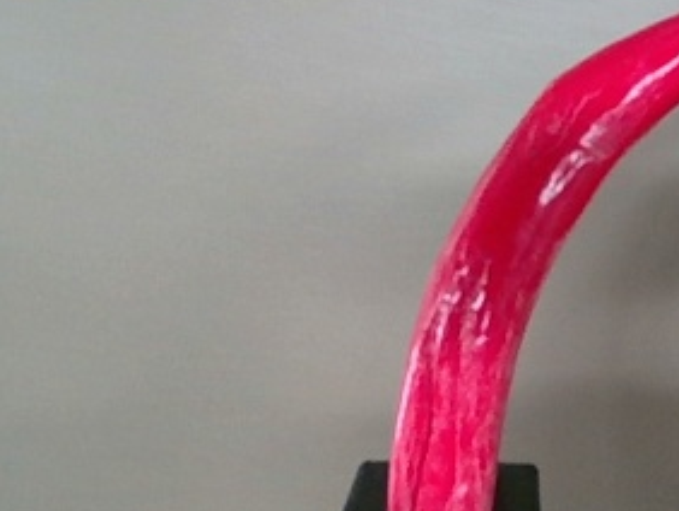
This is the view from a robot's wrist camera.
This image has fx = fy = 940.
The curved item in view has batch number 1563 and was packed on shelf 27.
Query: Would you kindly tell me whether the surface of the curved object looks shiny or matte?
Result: It looks shiny.
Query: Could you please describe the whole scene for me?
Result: A glossy, curved red object that looks like a chili rises from the bottom of the view and bends off to the right. Part of something black shows on either side of its lower end. The background is a plain grey surface with soft shadows.
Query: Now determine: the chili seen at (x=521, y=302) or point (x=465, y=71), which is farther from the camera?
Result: point (x=465, y=71)
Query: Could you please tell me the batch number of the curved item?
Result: Batch number 1563
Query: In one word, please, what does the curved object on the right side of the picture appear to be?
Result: Chili
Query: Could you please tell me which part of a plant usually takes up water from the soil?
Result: The roots
